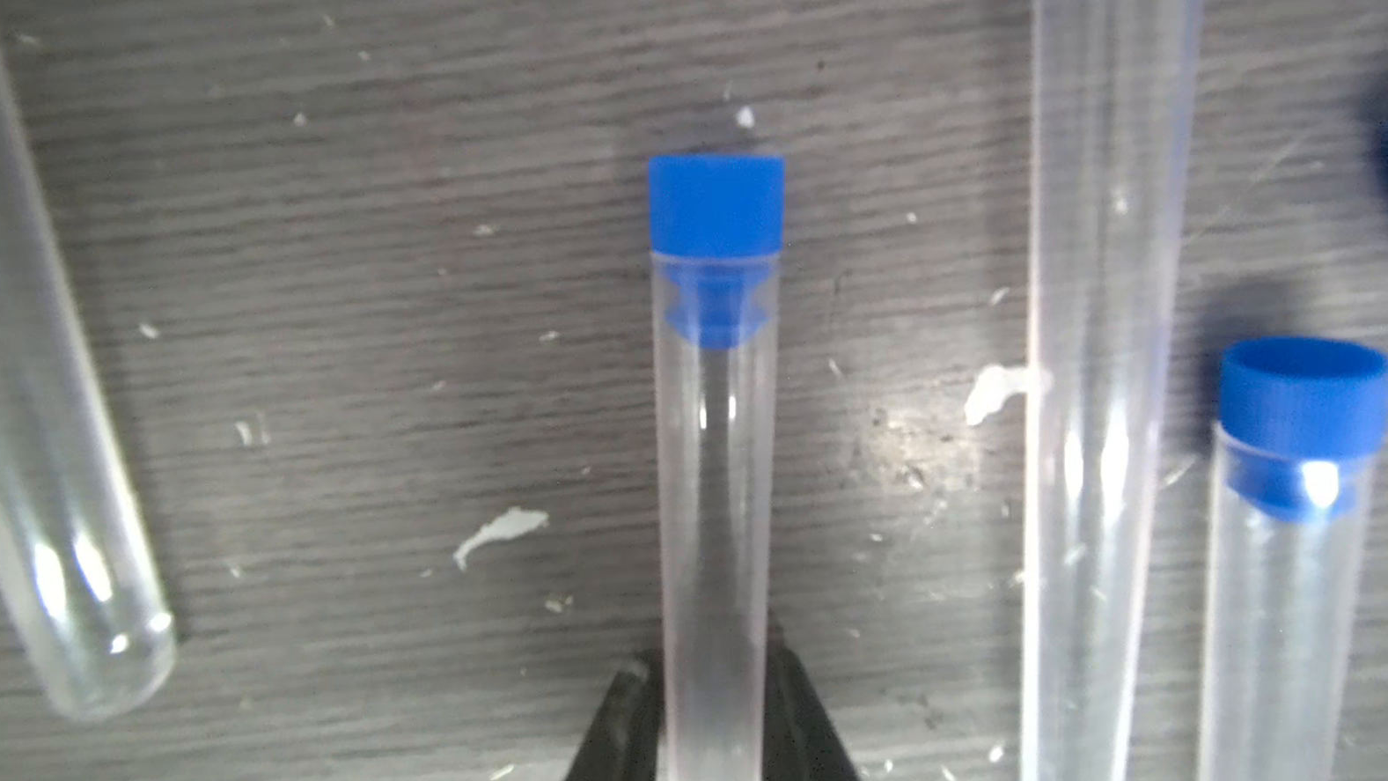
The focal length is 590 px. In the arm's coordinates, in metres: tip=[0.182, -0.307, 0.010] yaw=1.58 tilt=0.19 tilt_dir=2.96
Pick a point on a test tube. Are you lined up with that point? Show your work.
Test tube: at (6, 397)
Where the gripper would land: (694, 690)
Gap right in the picture ~ -0.093 m
Gap up in the picture ~ 0.048 m
Picture right, in the arm's axes = (cos(yaw), sin(yaw)) = (cos(1.58), sin(1.58)) = (-0.009, 1.000)
Picture up, in the arm's axes = (-sin(yaw), cos(yaw)) = (-1.000, -0.009)
Move = gap right * picture right + gap up * picture up = -0.093 * (-0.009, 1.000) + 0.048 * (-1.000, -0.009) = (-0.047, -0.093) m
Target = tip + move = (0.182, -0.307) + (-0.047, -0.093) = (0.135, -0.400) m
Distance to move = sqrt((-0.047)**2 + (-0.093)**2) = 0.104 m
Lined up (within 0.02 m)? 0.104 >= 0.02, so no
